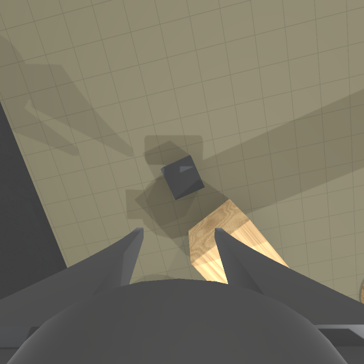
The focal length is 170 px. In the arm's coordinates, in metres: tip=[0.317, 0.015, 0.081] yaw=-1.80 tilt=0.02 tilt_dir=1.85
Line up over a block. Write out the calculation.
Block: at (183, 177)
Going straight down, the gripper lands at: (180, 200)
Offset right in the picture ≈ 0.002 m
Offset up in the picture ≈ 0.029 m
Picture right, in the arm's axes = (cos(yaw), sin(yaw)) = (cos(-1.80), sin(-1.80)) = (-0.227, -0.974)
Picture up, in the arm's axes = (-sin(yaw), cos(yaw)) = (0.974, -0.227)
Move = offset right × picture right + offset up × picture up = 0.002 × (-0.227, -0.974) + 0.029 × (0.974, -0.227) = (0.028, -0.009) m
Goal = tip + move = (0.317, 0.015) + (0.028, -0.009) = (0.345, 0.006) m
Distance to move = √(0.028² + (-0.009)²) = 0.029 m
Lined up before moving (within 0.02 m)? 0.029 ≥ 0.02, so no
